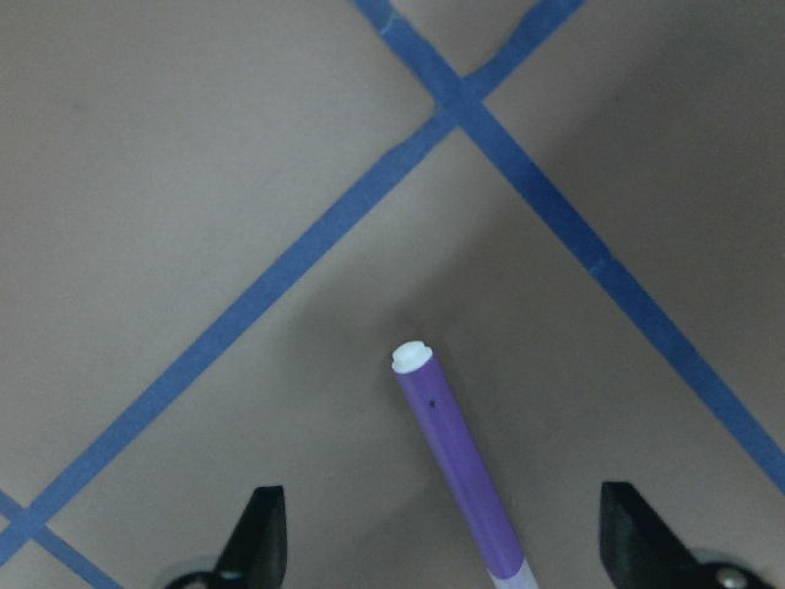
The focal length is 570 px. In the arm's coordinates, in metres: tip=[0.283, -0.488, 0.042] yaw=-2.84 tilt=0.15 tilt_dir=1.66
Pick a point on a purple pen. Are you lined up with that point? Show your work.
Purple pen: pixel (415, 365)
Going straight down, the gripper lands at: (435, 433)
Offset right in the picture ≈ -0.007 m
Offset up in the picture ≈ 0.025 m
Picture right, in the arm's axes = (cos(yaw), sin(yaw)) = (cos(-2.84), sin(-2.84)) = (-0.955, -0.297)
Picture up, in the arm's axes = (-sin(yaw), cos(yaw)) = (0.297, -0.955)
Move = offset right × picture right + offset up × picture up = -0.007 × (-0.955, -0.297) + 0.025 × (0.297, -0.955) = (0.014, -0.022) m
Target = tip + move = (0.283, -0.488) + (0.014, -0.022) = (0.297, -0.510) m
Distance to move = √(0.014² + (-0.022)²) = 0.026 m
Lined up (within 0.02 m)? 0.026 ≥ 0.02, so no
